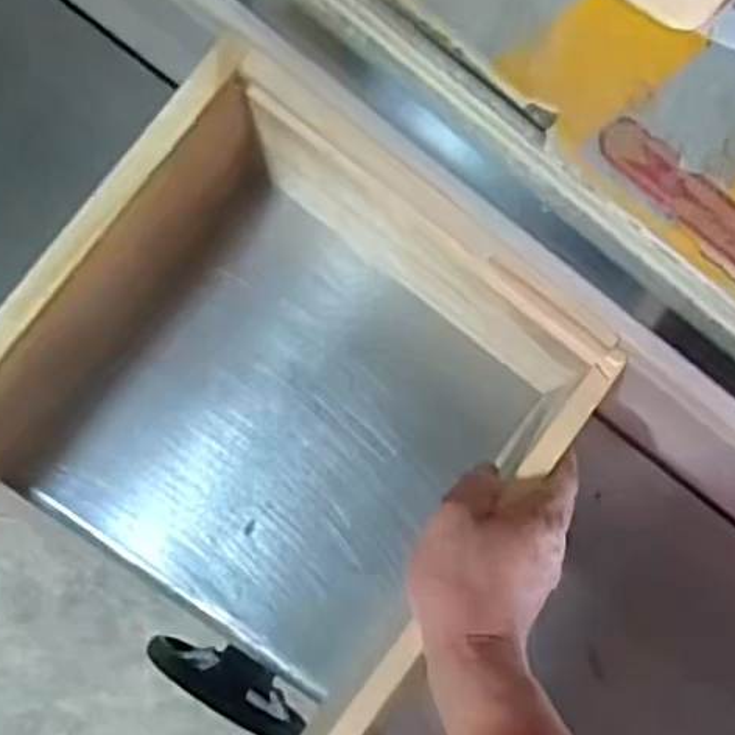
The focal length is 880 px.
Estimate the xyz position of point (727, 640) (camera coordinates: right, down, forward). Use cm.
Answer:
(24.4, 18.4, 55.4)

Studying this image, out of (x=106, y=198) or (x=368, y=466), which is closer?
(x=106, y=198)

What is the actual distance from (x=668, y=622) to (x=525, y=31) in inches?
14.88

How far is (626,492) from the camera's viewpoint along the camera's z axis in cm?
57.0

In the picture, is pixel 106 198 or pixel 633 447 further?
pixel 633 447

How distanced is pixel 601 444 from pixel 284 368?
212 mm

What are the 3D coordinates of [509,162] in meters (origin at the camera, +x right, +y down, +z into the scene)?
(0.064, -0.085, 0.402)

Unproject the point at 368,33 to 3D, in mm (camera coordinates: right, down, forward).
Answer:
(2, -135, 401)

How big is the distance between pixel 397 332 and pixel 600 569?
20.9 centimetres

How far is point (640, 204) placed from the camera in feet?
1.24

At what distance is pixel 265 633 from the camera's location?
533 millimetres

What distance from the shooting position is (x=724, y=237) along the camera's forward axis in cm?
38.0

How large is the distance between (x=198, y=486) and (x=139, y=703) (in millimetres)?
899

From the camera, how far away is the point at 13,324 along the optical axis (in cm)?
44.2

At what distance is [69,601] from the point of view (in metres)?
1.32

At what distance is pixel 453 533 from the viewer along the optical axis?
0.42 m

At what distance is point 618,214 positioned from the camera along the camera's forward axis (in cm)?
37.8

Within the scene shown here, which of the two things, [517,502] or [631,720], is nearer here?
[517,502]

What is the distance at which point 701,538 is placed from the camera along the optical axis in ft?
1.84

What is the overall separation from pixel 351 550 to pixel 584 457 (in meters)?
0.17

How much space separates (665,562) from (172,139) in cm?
39.0
